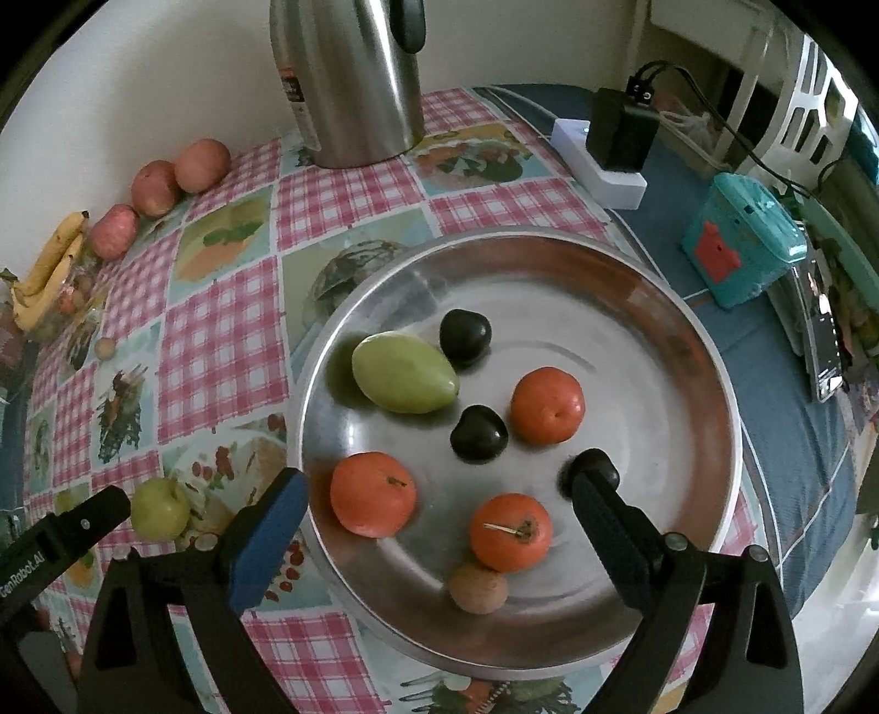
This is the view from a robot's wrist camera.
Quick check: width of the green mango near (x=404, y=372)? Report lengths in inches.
Approx. 2.0 inches
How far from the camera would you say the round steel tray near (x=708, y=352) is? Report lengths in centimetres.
Approx. 14.6 centimetres
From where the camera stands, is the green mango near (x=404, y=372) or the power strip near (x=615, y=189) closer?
The green mango
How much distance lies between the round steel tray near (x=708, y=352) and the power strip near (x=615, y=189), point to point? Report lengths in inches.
Approx. 6.1 inches
